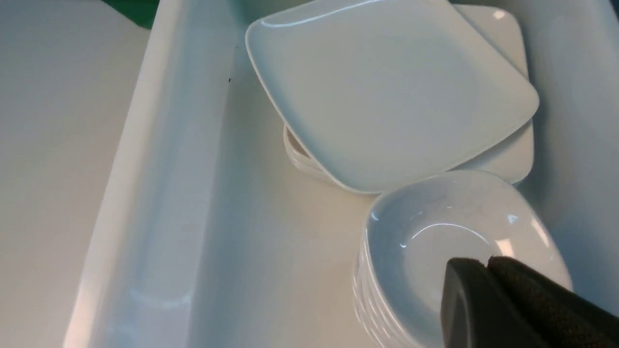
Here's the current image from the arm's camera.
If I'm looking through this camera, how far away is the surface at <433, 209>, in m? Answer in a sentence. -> The estimated depth of the surface at <433, 209> from the camera is 0.326 meters.
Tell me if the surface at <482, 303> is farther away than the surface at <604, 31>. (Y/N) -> N
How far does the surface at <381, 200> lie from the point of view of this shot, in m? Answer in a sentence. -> From the lens, the surface at <381, 200> is about 0.316 meters away.
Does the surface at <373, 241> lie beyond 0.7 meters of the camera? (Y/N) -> N
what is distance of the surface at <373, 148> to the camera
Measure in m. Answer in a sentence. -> The z-distance from the camera to the surface at <373, 148> is 0.414 meters.
